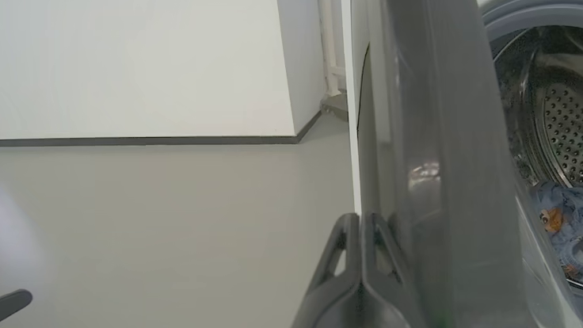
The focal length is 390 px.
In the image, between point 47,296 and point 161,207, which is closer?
point 47,296

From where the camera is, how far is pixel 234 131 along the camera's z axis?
5.405ft

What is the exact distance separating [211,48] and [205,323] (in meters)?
1.062

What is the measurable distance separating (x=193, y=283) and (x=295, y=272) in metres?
0.233

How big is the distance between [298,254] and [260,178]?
44.7 cm

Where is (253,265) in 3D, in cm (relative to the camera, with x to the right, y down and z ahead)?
(-8.8, 24.1, 94.6)

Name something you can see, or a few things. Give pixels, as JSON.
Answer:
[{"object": "drum", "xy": [578, 138]}]

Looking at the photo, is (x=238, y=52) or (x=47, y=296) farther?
(x=238, y=52)

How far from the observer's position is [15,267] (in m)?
1.095

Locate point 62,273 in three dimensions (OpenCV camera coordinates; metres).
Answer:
(-0.562, 0.271, 1.039)

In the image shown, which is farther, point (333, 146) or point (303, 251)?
point (333, 146)

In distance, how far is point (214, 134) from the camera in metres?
1.671

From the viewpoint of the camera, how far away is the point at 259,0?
141.7 centimetres

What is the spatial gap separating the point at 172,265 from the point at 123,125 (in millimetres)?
992

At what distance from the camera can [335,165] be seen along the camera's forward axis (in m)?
1.349

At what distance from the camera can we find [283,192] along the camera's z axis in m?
1.240

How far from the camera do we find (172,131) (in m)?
1.731

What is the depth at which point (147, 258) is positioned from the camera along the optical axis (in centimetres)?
104.2
